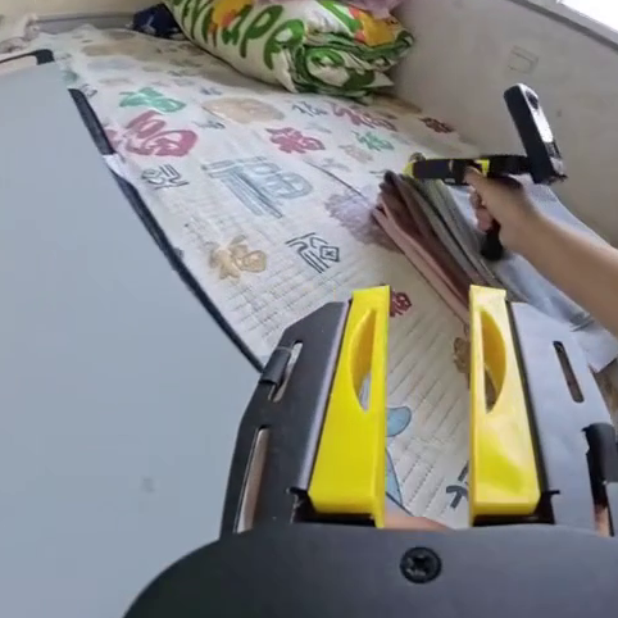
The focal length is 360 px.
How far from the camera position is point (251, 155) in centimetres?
72.8

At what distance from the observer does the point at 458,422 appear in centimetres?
35.5

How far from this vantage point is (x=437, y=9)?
114.2 cm

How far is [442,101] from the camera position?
1.326 metres

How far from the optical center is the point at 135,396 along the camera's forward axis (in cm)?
30.9

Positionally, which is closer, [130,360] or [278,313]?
[130,360]

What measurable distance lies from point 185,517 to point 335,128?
3.349 feet

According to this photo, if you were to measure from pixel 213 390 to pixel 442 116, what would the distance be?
1.517 metres

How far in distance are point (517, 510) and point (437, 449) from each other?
305mm

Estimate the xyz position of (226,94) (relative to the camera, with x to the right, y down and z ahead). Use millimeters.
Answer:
(-292, -634, 998)

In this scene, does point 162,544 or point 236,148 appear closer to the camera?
point 162,544

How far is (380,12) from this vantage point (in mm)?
1173

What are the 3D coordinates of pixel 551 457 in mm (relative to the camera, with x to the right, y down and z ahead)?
(47, 32, 58)

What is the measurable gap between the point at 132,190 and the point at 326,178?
0.381m

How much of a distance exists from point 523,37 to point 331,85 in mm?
788

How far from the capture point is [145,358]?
33.7 centimetres

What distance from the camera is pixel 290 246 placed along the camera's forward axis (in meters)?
0.511

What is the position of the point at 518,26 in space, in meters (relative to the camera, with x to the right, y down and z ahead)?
(0.721, -1.109, 0.947)

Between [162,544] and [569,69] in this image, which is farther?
[569,69]

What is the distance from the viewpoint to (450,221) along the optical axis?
0.534 meters

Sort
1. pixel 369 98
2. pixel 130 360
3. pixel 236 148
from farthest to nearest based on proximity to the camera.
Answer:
pixel 369 98, pixel 236 148, pixel 130 360

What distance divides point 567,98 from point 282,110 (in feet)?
3.375

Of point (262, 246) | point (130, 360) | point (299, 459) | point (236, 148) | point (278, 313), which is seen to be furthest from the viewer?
point (236, 148)
